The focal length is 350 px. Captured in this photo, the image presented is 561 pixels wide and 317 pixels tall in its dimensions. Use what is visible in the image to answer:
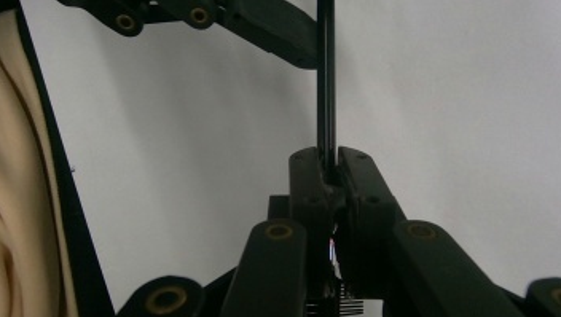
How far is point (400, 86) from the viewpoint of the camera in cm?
17.4

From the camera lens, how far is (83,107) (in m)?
0.218

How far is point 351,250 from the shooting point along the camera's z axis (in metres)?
0.076

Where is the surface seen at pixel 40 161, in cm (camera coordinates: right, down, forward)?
(-15.8, 0.2, 23.4)

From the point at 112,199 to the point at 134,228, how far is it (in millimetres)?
23

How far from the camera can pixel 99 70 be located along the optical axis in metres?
0.215

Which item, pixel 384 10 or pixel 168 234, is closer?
pixel 384 10

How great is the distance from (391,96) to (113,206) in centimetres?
17.4

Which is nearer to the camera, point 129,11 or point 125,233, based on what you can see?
point 129,11

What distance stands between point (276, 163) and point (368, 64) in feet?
0.234

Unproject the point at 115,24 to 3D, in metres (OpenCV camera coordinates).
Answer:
(-0.055, -0.045, 0.118)

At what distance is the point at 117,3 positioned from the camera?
0.112m

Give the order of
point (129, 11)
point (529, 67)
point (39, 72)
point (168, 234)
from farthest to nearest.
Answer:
point (39, 72)
point (168, 234)
point (529, 67)
point (129, 11)

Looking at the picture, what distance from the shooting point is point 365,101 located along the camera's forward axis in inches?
7.04

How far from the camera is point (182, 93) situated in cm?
20.3

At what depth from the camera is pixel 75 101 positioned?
0.718 feet

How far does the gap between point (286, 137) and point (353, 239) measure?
0.118 meters
